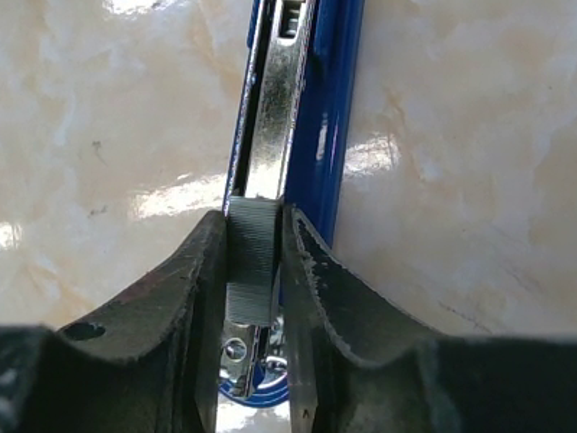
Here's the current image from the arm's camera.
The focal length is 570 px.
The straight-line distance between the gripper tips and the staples is 0.6 inches.
